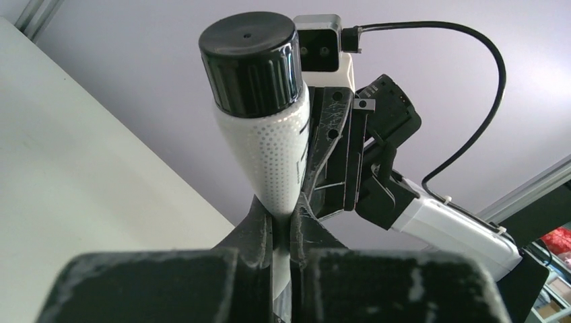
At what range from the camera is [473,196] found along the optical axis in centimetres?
70.4

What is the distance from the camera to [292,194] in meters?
0.102

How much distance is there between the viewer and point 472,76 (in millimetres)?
614

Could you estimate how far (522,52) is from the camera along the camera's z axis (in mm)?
593

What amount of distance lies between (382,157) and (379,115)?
48 millimetres

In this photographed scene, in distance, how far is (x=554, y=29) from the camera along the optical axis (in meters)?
0.577

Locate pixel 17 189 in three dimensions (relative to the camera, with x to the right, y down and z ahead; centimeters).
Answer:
(-35.0, 3.5, 37.2)

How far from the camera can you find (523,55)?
59.5cm

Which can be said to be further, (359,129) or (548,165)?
(548,165)

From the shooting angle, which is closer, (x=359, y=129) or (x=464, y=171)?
(x=359, y=129)

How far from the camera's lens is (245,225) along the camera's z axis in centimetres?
9.7

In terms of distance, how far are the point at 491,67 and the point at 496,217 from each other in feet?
1.153

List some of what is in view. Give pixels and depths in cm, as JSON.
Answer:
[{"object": "black cap", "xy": [249, 60], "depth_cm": 6.5}]

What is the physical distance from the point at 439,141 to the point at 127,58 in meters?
0.725

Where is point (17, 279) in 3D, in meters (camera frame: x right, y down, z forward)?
(-0.293, 0.127, 0.313)

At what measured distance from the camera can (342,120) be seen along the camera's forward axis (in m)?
0.221

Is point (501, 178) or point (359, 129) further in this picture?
point (501, 178)

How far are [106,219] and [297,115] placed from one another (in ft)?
1.550
